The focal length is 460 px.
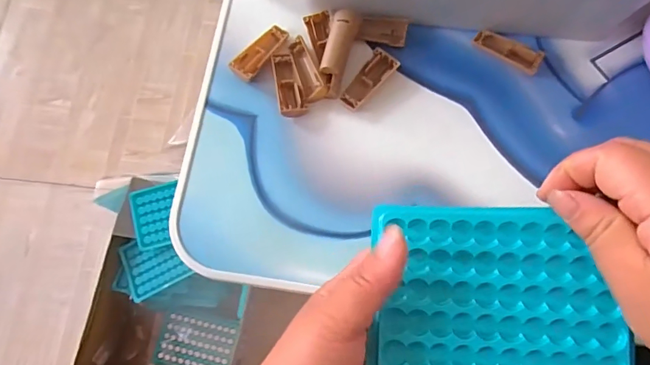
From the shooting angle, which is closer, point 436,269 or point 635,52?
point 436,269

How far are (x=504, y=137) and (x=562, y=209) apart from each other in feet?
0.369

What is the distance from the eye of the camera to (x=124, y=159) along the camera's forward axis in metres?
0.863

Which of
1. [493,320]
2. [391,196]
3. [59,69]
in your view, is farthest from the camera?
[59,69]

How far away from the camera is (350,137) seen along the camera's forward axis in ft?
1.083

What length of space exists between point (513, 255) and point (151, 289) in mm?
615

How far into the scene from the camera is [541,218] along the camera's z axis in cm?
23.5

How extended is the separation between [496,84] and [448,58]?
0.130ft

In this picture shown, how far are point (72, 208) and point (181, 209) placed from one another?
2.208 ft

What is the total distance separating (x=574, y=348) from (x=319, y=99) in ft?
0.725

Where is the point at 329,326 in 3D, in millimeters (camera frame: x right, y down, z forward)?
(2, 68, 216)

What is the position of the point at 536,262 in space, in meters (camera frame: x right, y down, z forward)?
(0.108, 0.041, 0.233)

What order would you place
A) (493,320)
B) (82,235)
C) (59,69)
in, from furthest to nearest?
(59,69)
(82,235)
(493,320)

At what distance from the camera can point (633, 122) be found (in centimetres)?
32.5

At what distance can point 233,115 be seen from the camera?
0.339m

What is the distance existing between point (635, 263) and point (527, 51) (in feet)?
0.627

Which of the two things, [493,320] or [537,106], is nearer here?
[493,320]

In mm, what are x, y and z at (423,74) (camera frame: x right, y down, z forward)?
(73, -80, 339)

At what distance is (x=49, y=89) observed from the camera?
969 mm

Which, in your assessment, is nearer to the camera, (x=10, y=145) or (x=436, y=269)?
(x=436, y=269)

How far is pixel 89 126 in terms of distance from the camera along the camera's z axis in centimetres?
92.8

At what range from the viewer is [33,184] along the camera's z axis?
0.902 meters

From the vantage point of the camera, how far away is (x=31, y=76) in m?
0.977
